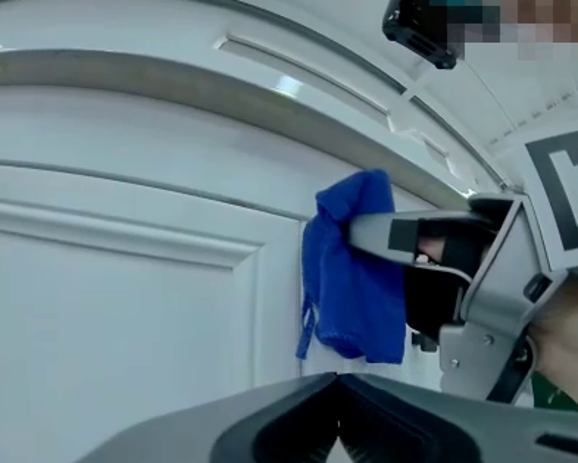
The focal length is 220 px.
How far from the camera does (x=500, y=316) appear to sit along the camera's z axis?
0.201 feet

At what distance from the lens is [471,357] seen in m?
0.075

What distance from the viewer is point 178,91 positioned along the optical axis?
19.3cm

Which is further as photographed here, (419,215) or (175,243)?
(175,243)

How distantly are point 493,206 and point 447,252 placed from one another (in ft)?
0.110

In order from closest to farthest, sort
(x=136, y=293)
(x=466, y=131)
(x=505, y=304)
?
(x=505, y=304) < (x=136, y=293) < (x=466, y=131)

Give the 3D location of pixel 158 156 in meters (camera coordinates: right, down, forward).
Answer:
(-0.106, -0.062, 0.173)

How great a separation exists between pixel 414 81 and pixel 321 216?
263.3cm

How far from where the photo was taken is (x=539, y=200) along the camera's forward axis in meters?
0.053

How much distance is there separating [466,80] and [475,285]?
2.951 meters

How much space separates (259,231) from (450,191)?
0.288 metres

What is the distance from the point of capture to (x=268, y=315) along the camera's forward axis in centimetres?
15.0

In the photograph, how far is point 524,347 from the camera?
59 mm

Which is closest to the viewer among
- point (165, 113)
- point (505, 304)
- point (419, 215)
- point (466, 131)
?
point (505, 304)

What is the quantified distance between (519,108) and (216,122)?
358.1cm

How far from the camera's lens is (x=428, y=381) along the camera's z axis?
17.5 centimetres

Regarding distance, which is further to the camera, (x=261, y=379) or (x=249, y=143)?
(x=249, y=143)

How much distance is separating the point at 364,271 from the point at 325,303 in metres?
0.035

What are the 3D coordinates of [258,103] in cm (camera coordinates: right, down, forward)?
(-3.2, -12.1, 20.5)

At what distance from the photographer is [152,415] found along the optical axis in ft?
0.334

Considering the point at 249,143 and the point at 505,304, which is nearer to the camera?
the point at 505,304

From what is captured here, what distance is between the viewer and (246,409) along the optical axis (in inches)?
2.50

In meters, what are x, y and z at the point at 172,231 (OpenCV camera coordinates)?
(-0.081, -0.002, 0.154)
